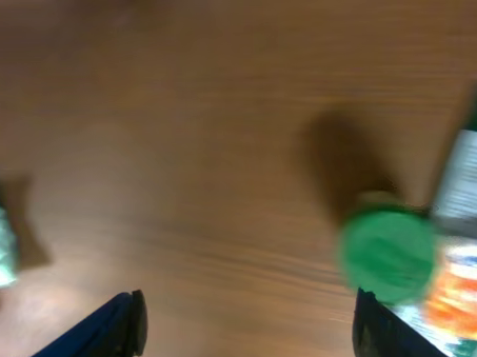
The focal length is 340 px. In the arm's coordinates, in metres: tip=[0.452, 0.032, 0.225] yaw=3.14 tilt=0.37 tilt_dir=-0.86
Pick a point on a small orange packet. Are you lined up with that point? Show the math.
Small orange packet: at (469, 301)
Going straight down, the gripper lands at: (303, 189)
Error right in the picture ≈ 0.135 m
Error up in the picture ≈ -0.079 m
Picture right, in the arm's axes = (cos(yaw), sin(yaw)) = (cos(3.14), sin(3.14)) = (-1.000, 0.002)
Picture up, in the arm's axes = (-sin(yaw), cos(yaw)) = (-0.002, -1.000)
Move = error right × picture right + error up × picture up = 0.135 × (-1.000, 0.002) + (-0.079) × (-0.002, -1.000) = (-0.135, 0.079) m
Goal = tip + move = (0.452, 0.032) + (-0.135, 0.079) = (0.317, 0.111) m
Distance to move = √((-0.135)² + 0.079²) = 0.156 m
Lined up (within 0.02 m)? 0.156 ≥ 0.02, so no
